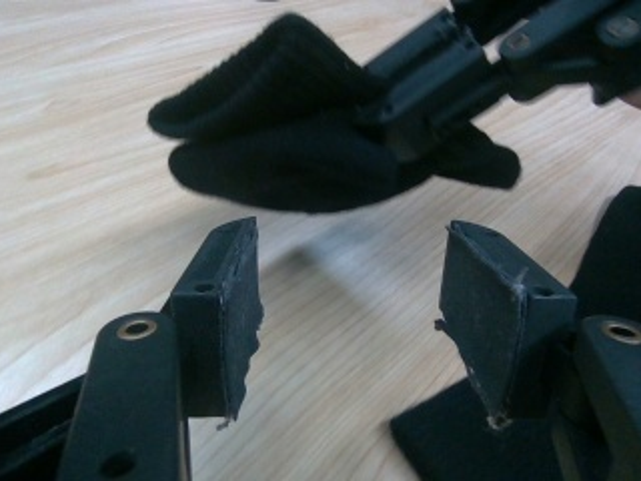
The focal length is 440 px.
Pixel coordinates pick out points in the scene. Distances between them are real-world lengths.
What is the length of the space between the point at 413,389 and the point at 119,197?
17.0 centimetres

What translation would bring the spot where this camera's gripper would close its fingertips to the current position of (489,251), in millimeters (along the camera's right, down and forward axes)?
(27, -5, -25)

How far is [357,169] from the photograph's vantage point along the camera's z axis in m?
0.134

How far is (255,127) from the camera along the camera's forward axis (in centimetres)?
13.9

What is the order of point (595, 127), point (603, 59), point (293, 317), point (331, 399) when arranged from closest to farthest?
point (603, 59), point (331, 399), point (293, 317), point (595, 127)

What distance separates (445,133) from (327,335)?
0.099 metres

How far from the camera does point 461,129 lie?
0.131 metres

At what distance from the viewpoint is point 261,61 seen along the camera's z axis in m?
0.123

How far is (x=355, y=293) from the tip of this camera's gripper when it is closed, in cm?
9.2

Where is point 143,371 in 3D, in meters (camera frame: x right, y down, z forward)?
(-0.025, 0.018, 0.059)

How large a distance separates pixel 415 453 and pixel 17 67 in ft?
1.101

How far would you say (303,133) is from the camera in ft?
0.440

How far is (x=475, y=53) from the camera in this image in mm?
115

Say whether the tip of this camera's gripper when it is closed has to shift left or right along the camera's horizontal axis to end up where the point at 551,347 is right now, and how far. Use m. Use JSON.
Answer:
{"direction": "right", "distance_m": 0.031}

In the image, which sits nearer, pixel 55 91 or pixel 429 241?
pixel 429 241

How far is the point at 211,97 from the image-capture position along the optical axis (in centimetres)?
14.0

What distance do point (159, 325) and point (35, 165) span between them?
0.210 metres

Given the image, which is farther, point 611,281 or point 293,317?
point 611,281

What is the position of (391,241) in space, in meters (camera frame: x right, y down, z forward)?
(0.037, 0.001, 0.230)

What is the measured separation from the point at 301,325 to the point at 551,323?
0.414 ft

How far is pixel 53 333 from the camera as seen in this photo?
168mm

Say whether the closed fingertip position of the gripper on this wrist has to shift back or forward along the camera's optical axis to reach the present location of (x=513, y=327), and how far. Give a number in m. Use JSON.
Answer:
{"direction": "back", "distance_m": 0.039}

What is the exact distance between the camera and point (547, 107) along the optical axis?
1.193 ft

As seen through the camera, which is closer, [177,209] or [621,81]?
[621,81]

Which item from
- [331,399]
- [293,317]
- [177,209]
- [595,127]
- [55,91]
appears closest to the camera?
[331,399]

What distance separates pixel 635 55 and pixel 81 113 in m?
0.277

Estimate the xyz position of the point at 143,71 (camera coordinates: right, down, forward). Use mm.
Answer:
(-127, -121, 308)
